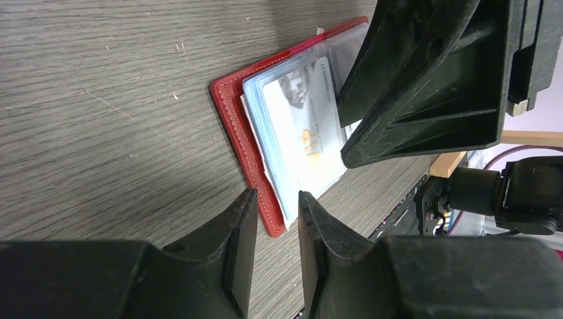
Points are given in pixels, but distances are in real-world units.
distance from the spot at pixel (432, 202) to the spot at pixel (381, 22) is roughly 29.3 cm
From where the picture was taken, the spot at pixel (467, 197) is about 38.2 cm away.
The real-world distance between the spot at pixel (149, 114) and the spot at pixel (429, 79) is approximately 12.5 cm.
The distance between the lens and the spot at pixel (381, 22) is 16.0 cm.
